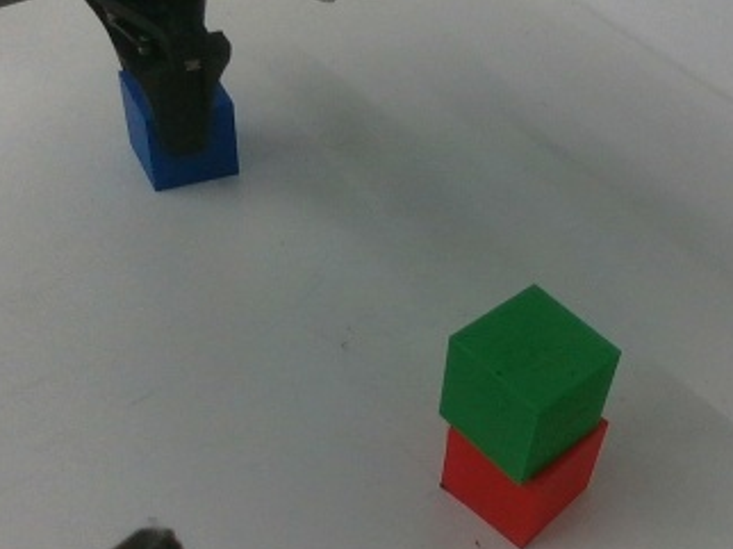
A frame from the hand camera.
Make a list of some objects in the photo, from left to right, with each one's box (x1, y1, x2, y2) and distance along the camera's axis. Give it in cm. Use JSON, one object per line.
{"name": "green cube", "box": [439, 285, 619, 483], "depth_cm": 39.0}
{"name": "red cube", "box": [442, 419, 608, 549], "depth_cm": 43.9}

